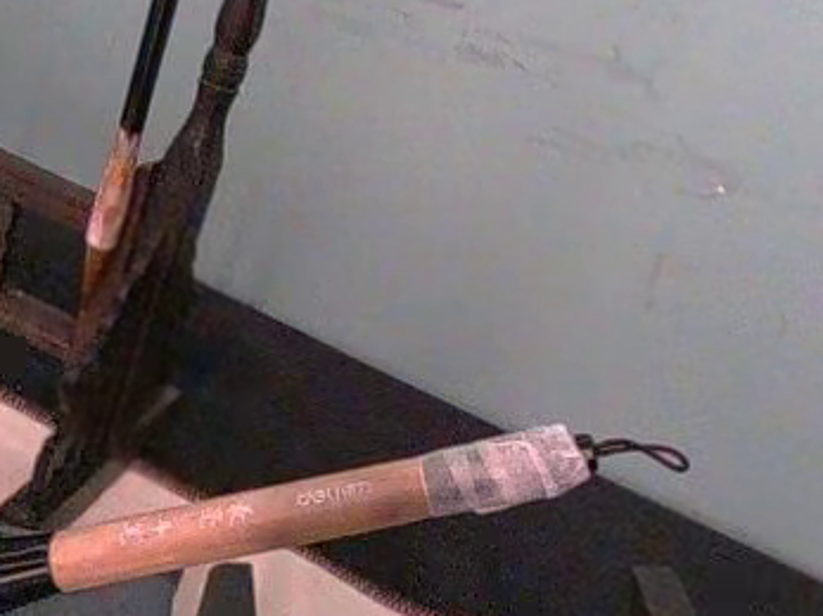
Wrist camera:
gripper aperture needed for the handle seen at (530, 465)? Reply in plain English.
Roughly 0.013 m.

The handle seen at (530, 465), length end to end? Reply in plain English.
Best guess, 0.114 m.

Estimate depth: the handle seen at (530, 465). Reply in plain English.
Maybe 0.188 m.

